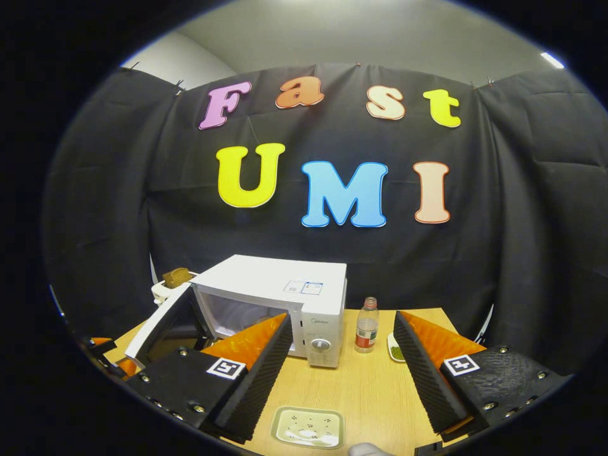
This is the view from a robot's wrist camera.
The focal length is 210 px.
**Question:** Calculate the distance from the microwave oven at 289,287 to the surface at 508,184. (in centimetres)
**Answer:** 96 centimeters

**Question:** Tell me the distance from the viewpoint to the surface at 367,227. (in centimetres)
**Answer:** 78 centimeters

**Question:** Is the microwave oven at 289,287 more remote from the camera than the surface at 306,257?
**Answer:** no

**Question:** From where this photo was taken, how far away is the small bottle at 367,325 (centimetres)?
**Answer:** 44 centimeters

**Question:** For this image, determine the depth of the surface at 354,211. (in centimetres)
**Answer:** 79 centimeters

**Question:** What distance separates the surface at 315,350 from the camera (centimetres)?
**Answer:** 40 centimeters

